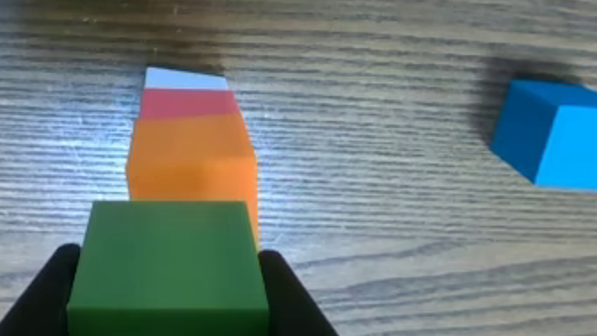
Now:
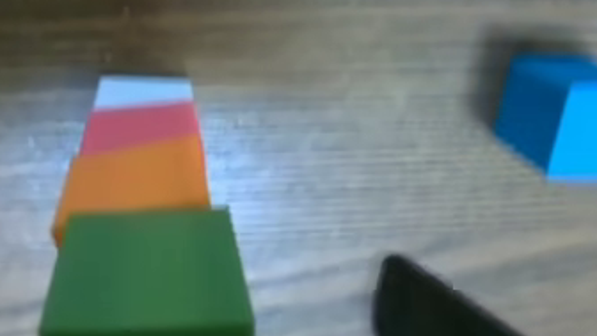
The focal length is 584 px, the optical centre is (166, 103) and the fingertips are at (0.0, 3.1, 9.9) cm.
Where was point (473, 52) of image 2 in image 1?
[477, 73]
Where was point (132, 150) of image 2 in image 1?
[184, 120]
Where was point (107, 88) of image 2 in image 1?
[154, 75]
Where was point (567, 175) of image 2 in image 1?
[553, 186]
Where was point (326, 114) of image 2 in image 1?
[342, 116]
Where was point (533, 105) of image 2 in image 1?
[526, 122]
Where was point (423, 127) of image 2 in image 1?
[427, 137]
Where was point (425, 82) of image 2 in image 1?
[432, 97]
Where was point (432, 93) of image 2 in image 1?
[438, 107]
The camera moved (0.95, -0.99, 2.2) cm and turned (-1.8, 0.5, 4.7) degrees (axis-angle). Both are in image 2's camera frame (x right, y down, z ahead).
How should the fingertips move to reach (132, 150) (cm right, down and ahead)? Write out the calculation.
Match in image 1: (184, 120)
Lens distortion: small
Without the rotation = (184, 120) rotated by (1.8, -0.5, -4.7) degrees = (179, 100)
Parallax in y = 100 - 150 = -50 px
Pixels from centre = 100 - 103 = -3 px
Depth = (focal length * move down - pixels from centre * move ahead) / parallax = (584 * (-0.99) - (-3) * 2.2) / (-50) = (-578.16 - (-6.6)) / (-50) = -571.56 / (-50) = 11.4 cm
Right of the camera = (x - centre x) * depth / focal length = (132 - 166) * 11.4 / 584 = -0.7 cm
Down from the camera = (y - centre y) * depth / focal length = (150 - 103) * 11.4 / 584 = 0.9 cm
From the fingertips = (right, down, depth) - fingertips = (-0.7, 0.9, 11.4) - (0.0, 3.1, 9.9) = (-0.7, -2.2, 1.5) cm
Between the fingers? no
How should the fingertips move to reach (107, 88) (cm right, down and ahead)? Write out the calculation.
Match in image 1: (154, 75)
Lens distortion: small
Without the rotation = (154, 75) rotated by (1.8, -0.5, -4.7) degrees = (146, 58)
Parallax in x = 146 - 107 = 39 px
Pixels from centre = 146 - 166 = -20 px
Depth = (focal length * move right - pixels from centre * move ahead) / parallax = (584 * 0.95 - (-20) * 2.2) / 39 = (554.8 - (-44)) / 39 = 598.8 / 39 = 15.4 cm
Right of the camera = (x - centre x) * depth / focal length = (107 - 166) * 15.4 / 584 = -1.6 cm
Down from the camera = (y - centre y) * depth / focal length = (88 - 103) * 15.4 / 584 = -0.4 cm
From the fingertips = (right, down, depth) - fingertips = (-1.6, -0.4, 15.4) - (0.0, 3.1, 9.9) = (-1.6, -3.5, 5.5) cm
Between the fingers? no
